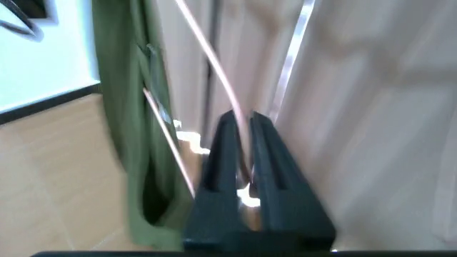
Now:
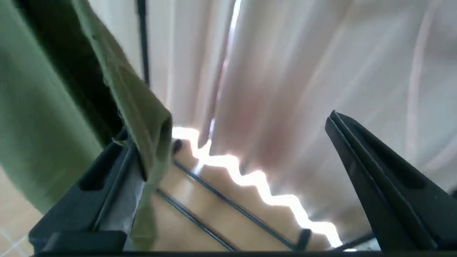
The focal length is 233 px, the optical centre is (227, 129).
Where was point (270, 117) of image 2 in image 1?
[313, 161]
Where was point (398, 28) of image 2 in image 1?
[438, 89]
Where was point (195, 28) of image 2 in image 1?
[247, 82]
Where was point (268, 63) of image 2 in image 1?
[312, 113]
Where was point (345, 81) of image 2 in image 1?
[388, 134]
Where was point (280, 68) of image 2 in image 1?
[324, 119]
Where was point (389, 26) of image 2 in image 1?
[429, 87]
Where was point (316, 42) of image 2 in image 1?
[358, 98]
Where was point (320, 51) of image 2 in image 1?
[362, 105]
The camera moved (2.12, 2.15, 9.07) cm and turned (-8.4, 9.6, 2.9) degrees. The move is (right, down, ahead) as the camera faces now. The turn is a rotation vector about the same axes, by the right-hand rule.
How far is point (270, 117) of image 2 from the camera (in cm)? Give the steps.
Match in image 1: (313, 161)
Lens distortion: small
Without the rotation = (313, 161) rotated by (8.4, -9.6, -2.9) degrees = (271, 123)
Disparity in y = 123 − 117 = 6 px, too small to triangulate
Depth by eye ≈ 85.0 cm
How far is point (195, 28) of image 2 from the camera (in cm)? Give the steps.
Match in image 1: (247, 82)
Lens distortion: small
Without the rotation = (247, 82) rotated by (8.4, -9.6, -2.9) degrees = (204, 45)
Disparity in y = 45 − 28 = 17 px
Pixels from centre = 45 − 129 = -84 px
Depth = (focal length × move down − pixels from centre × move ahead) / disparity = (233 × 2.15 − (-84) × 9.07) / 17 = (500.95 − (-761.88)) / 17 = 1262.83 / 17 = 74.3 cm
